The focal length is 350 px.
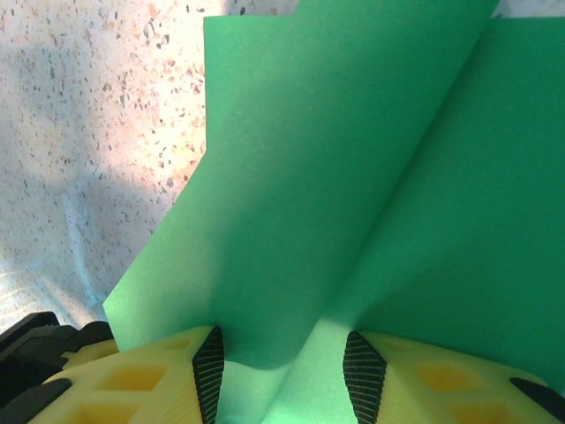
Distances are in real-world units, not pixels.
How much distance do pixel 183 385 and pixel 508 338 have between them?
64 mm

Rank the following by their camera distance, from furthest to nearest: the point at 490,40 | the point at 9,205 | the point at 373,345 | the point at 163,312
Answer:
the point at 9,205 → the point at 163,312 → the point at 373,345 → the point at 490,40

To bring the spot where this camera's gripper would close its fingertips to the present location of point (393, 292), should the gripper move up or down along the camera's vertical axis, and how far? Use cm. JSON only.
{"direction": "up", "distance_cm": 1.7}

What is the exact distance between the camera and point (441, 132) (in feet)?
0.21

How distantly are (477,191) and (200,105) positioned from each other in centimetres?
7.7

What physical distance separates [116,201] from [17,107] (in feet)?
0.32

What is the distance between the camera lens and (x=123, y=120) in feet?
0.42

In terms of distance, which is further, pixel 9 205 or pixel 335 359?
pixel 9 205

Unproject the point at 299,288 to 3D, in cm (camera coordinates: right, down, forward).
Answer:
(0.4, 1.8, 8.4)

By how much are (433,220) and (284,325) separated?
4.5 cm

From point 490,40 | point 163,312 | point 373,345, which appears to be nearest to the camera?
point 490,40

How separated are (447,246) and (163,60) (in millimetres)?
96

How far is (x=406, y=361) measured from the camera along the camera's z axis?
6.9 centimetres

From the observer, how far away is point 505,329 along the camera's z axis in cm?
6.7

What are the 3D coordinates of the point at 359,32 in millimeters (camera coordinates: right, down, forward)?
(14, -33, 62)

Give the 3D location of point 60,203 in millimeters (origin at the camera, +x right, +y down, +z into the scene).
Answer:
(-118, -6, 181)

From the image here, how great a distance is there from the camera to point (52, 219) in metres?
0.19

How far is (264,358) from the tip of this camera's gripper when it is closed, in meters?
0.008

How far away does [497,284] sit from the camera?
2.58 inches

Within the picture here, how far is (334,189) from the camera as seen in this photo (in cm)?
7.3

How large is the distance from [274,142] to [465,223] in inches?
1.62

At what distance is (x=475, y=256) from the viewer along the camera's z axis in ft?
0.22

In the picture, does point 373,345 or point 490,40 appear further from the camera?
point 373,345

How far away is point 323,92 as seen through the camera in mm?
67

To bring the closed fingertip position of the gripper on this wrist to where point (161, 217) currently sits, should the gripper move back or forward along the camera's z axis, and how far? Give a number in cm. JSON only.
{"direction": "forward", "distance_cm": 3.6}

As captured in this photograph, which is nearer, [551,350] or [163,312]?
[551,350]

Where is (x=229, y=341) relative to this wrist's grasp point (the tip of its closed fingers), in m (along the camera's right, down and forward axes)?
(-0.016, 0.000, 0.001)
